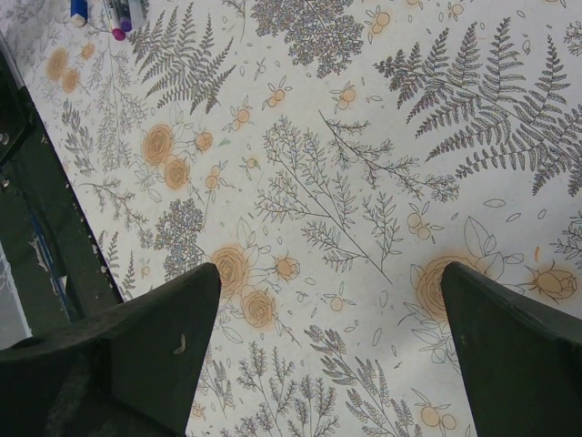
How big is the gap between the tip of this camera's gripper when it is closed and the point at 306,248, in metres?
0.137

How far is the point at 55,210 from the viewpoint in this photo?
0.449 metres

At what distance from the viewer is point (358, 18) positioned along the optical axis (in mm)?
291

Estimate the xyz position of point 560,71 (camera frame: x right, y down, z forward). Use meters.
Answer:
(0.159, -0.087, 0.215)

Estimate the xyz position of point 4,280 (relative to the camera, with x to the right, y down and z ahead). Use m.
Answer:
(-0.320, 0.070, 0.473)

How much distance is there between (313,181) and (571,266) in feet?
0.567

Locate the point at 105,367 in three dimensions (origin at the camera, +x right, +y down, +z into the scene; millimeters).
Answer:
(-36, 29, 80)

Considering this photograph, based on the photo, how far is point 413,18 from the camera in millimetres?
268

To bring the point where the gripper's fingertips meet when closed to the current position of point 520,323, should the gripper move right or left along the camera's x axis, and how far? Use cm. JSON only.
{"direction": "right", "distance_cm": 3.6}

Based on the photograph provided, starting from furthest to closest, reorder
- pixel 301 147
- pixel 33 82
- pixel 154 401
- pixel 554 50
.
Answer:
pixel 33 82 → pixel 301 147 → pixel 554 50 → pixel 154 401

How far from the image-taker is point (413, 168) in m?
0.253

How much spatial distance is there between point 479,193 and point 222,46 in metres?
0.257

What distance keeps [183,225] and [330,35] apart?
0.198m

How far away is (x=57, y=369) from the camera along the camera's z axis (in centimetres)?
6.7

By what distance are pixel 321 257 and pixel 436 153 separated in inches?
4.13

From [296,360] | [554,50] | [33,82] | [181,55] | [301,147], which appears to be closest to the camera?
[554,50]

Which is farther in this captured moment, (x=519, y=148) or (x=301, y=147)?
(x=301, y=147)

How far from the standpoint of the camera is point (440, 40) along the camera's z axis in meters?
0.256

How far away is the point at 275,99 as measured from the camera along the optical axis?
31.9 cm

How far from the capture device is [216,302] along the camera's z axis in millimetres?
151

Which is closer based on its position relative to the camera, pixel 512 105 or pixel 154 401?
pixel 154 401

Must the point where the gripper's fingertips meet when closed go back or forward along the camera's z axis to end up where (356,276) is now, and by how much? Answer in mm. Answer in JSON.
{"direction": "forward", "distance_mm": 114}

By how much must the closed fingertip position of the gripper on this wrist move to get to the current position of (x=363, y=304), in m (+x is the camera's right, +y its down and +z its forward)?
(0.033, 0.037, 0.109)

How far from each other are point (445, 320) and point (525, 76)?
0.515 ft

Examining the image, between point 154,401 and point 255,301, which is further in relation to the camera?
point 255,301

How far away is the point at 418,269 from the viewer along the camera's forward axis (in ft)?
0.794

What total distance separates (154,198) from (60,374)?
0.321 m
